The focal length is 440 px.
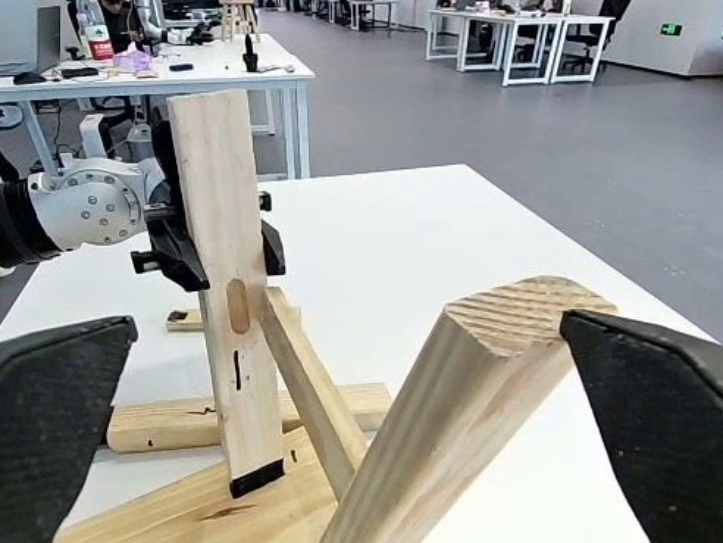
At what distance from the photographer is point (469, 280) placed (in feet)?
1.66

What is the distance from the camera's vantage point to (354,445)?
0.17 meters

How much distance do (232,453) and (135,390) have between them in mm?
157

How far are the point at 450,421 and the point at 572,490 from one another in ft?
0.81

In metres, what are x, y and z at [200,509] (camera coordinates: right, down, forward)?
(-0.100, 0.148, 0.264)

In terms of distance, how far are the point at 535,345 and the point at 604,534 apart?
0.25m

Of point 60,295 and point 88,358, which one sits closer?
point 88,358

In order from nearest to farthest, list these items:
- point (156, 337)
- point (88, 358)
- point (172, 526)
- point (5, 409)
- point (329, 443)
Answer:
1. point (5, 409)
2. point (88, 358)
3. point (329, 443)
4. point (172, 526)
5. point (156, 337)

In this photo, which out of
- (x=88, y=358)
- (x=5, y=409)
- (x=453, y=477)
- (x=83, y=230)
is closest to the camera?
(x=5, y=409)

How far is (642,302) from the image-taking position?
1.508 ft

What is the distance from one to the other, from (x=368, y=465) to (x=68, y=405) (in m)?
0.09

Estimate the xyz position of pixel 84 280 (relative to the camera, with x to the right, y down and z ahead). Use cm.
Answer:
(-33.6, 1.1, 52.6)

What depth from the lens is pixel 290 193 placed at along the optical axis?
73.4 cm

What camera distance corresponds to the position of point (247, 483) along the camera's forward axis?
27.3cm

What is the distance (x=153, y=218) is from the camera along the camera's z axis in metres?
0.25

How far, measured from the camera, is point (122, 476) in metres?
0.30

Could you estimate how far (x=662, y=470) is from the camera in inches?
2.72

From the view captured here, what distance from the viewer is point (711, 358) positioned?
67 millimetres

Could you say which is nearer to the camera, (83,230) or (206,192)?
(206,192)

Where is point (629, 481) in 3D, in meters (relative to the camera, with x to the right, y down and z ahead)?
(0.046, 0.036, 0.076)

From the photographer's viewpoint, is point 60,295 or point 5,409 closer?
point 5,409

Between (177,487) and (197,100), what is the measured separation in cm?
23.5
